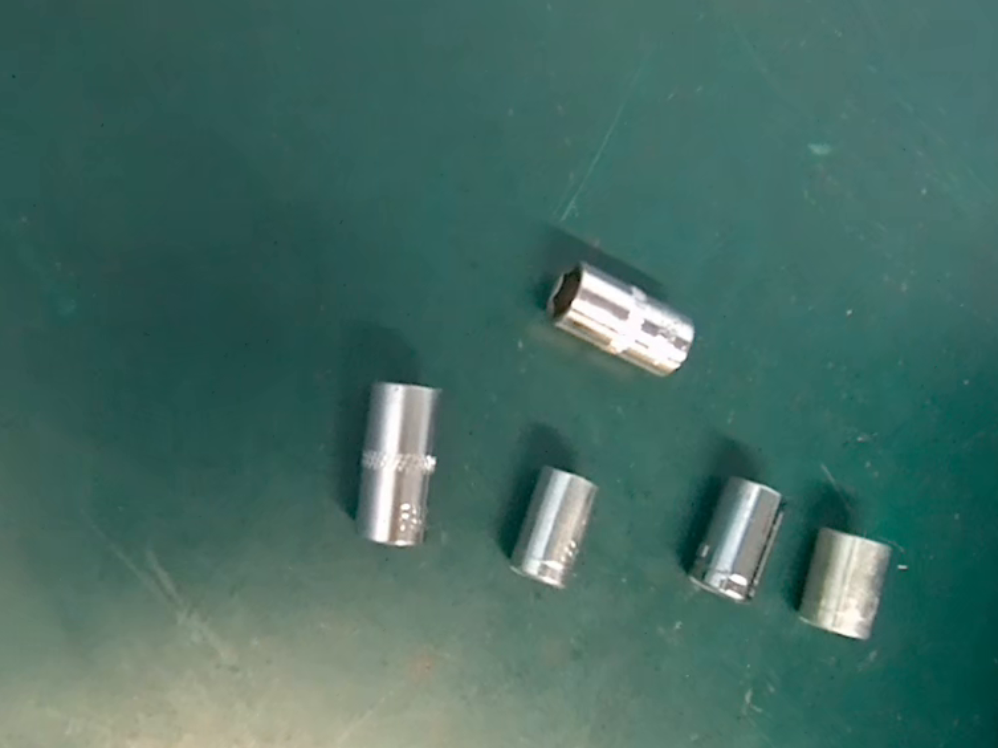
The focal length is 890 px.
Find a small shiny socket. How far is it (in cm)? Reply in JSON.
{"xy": [558, 509], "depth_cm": 15.9}
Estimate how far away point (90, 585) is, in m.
0.145
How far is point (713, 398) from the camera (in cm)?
17.5
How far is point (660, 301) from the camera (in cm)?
16.3
